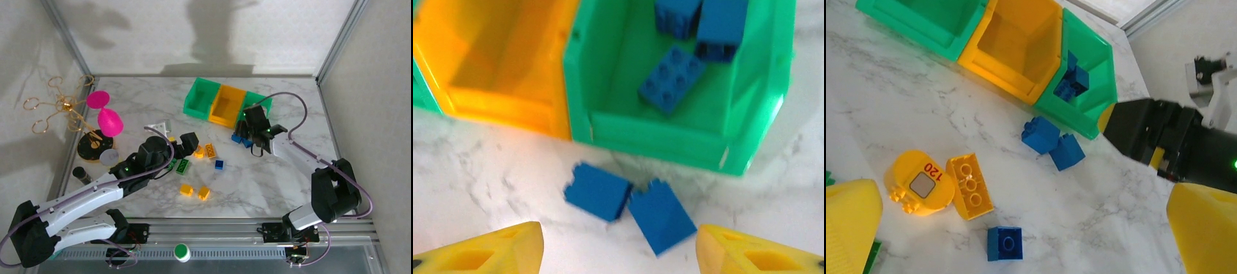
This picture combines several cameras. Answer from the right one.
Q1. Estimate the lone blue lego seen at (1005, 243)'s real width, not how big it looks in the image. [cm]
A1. 3.7 cm

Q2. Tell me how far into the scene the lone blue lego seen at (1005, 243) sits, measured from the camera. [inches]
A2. 11.7 in

